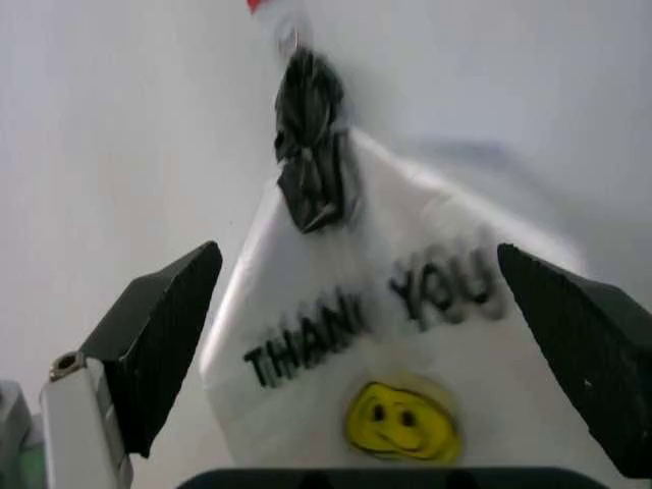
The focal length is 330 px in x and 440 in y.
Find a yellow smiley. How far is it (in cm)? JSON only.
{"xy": [392, 423], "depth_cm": 31.0}
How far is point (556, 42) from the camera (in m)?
0.238
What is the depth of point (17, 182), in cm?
48.8
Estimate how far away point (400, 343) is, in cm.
28.4
